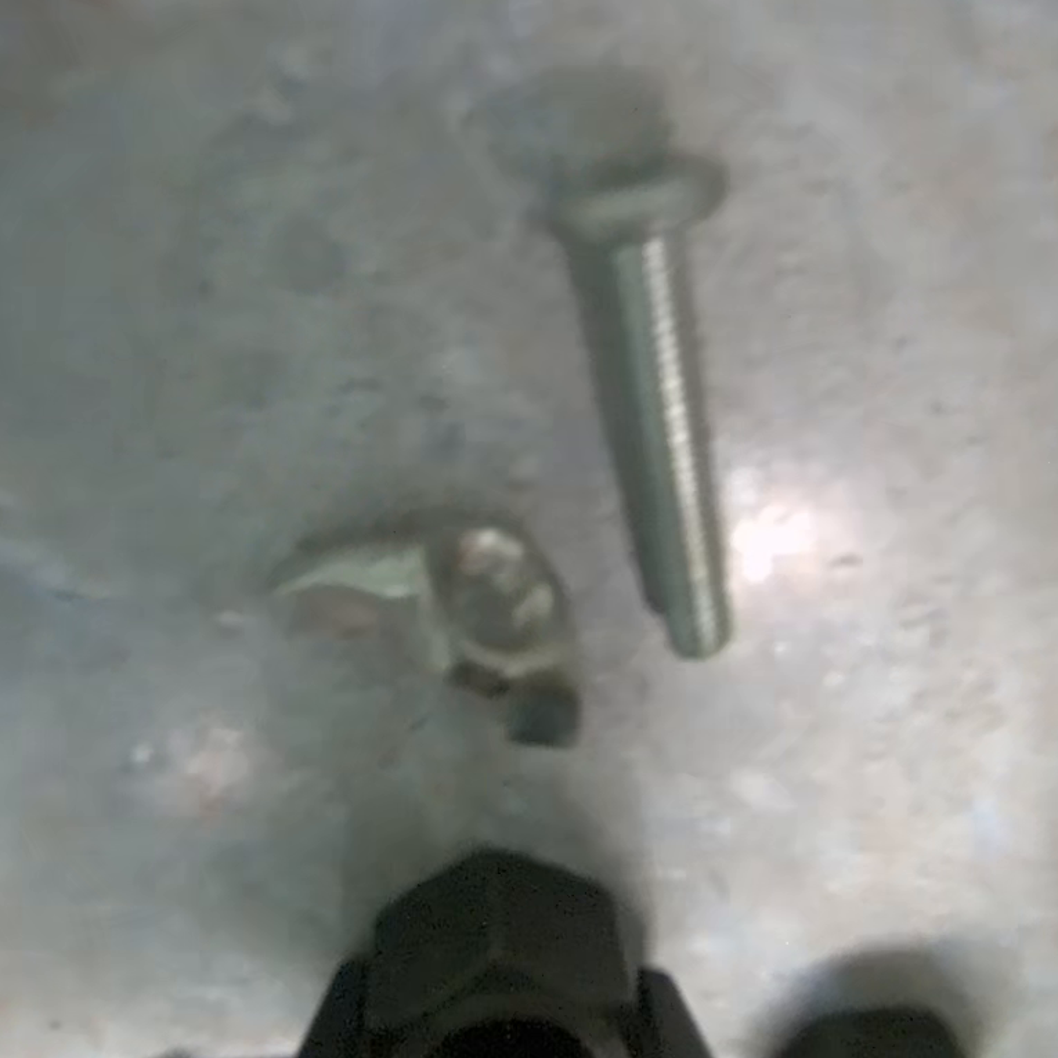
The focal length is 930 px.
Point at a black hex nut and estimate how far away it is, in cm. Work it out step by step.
Pixel: (504, 979)
Edge pixels: (368, 1008), (628, 1008)
Size in pixels = 628 - 368 = 260 px
Real size ≈ 2.3 cm
Depth = focal length × real size / size in pixels = 930 × 2.3 / 260 = 8.2 cm
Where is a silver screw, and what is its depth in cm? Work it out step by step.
Pixel: (624, 219)
Edge pixels: (638, 167), (644, 597)
Size in pixels = √((644 - 638)² + (597 - 167)²) = 430 px
Real size ≈ 3.3 cm
Depth = focal length × real size / size in pixels = 930 × 3.3 / 430 = 7.1 cm
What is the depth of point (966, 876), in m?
0.095
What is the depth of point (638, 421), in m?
0.072
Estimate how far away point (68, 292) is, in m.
0.067
